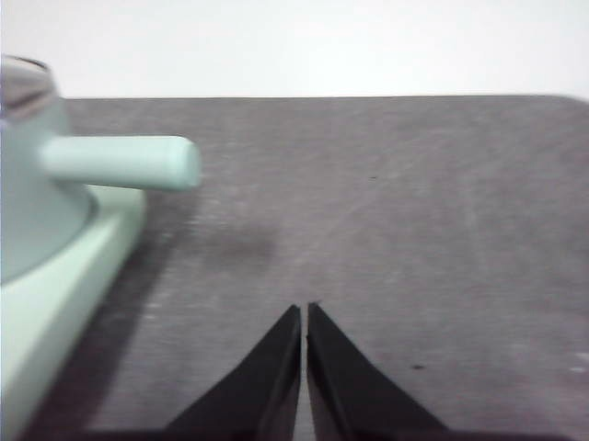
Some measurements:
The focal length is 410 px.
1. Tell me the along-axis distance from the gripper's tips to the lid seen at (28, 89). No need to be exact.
13 cm in the pointing direction.
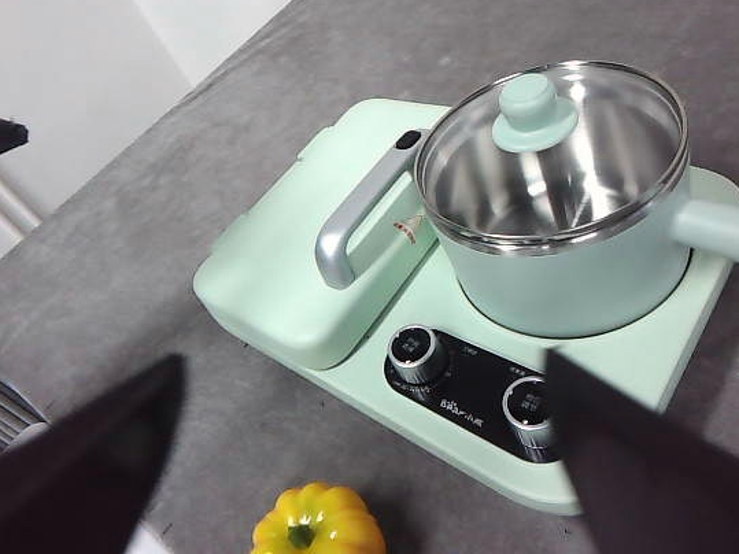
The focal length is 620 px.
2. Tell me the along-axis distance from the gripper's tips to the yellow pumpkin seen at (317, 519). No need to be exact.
17 cm in the pointing direction.
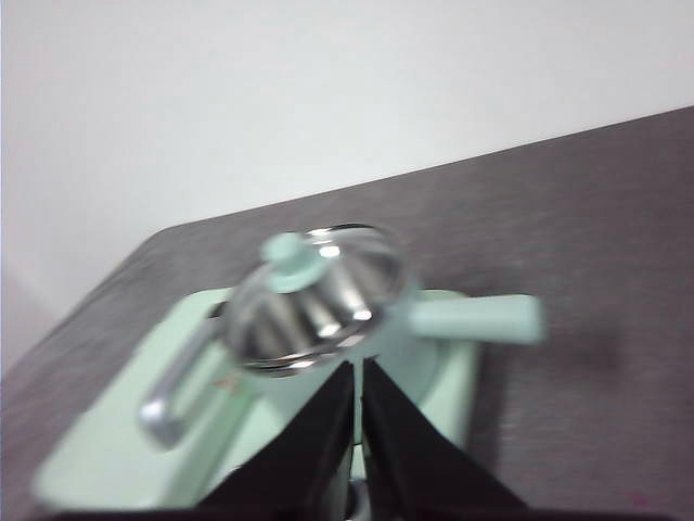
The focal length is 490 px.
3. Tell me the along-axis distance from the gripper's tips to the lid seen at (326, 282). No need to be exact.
22 cm in the pointing direction.
